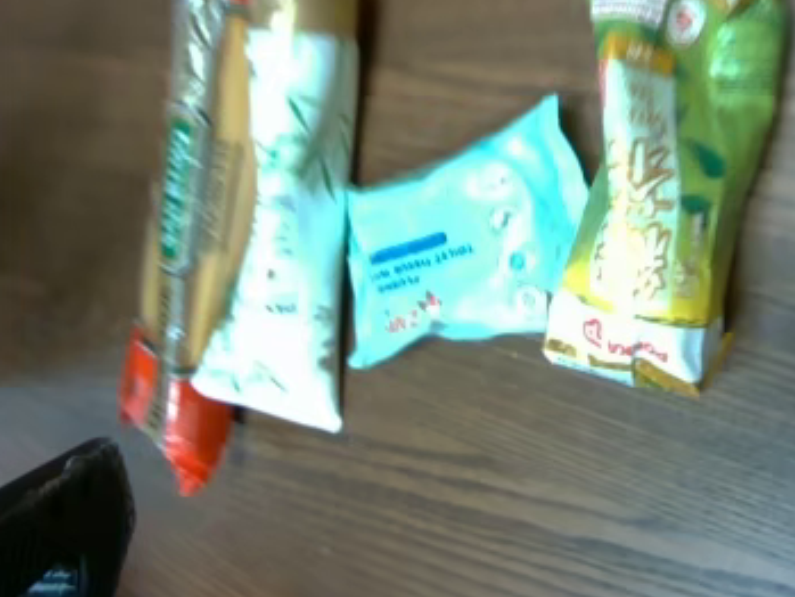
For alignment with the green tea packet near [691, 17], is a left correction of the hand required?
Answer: no
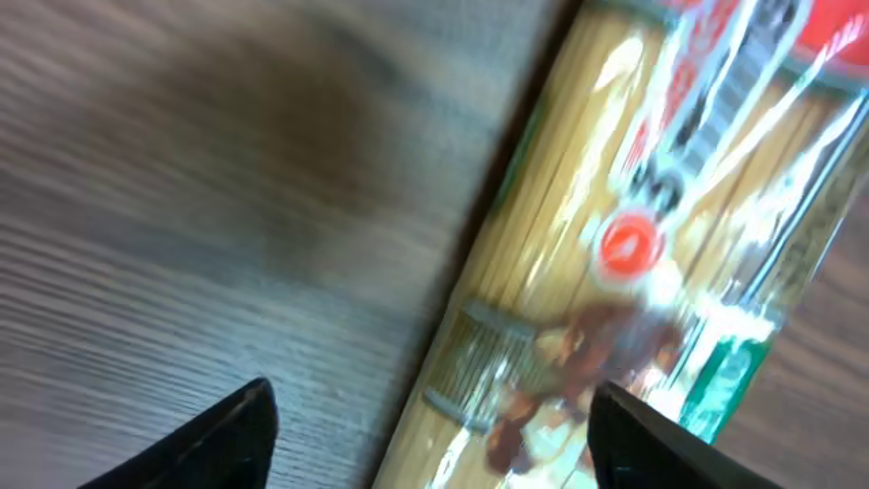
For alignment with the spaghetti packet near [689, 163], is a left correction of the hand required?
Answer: no
